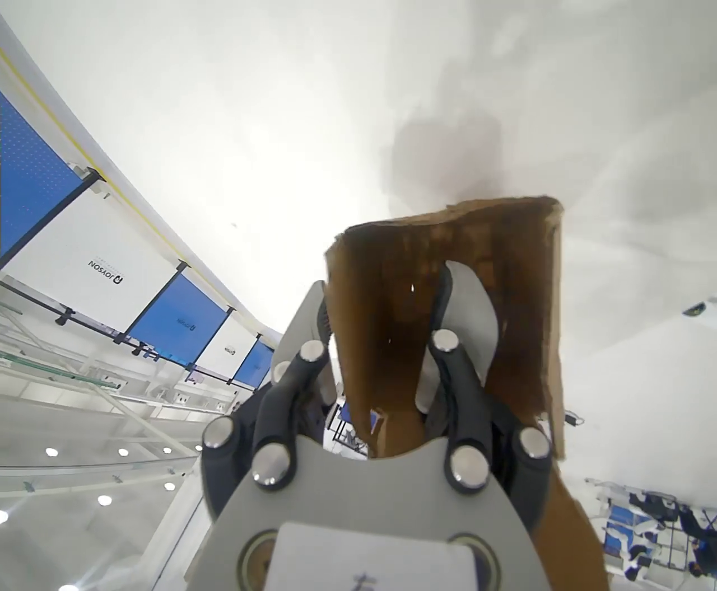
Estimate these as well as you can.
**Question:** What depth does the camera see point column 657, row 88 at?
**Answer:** about 4 in

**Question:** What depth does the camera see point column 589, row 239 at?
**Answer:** about 6 in

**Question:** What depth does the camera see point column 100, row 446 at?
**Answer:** about 152 in

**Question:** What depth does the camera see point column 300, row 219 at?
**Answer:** about 10 in

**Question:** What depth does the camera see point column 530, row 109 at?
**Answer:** about 4 in

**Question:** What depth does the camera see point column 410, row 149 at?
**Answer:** about 6 in

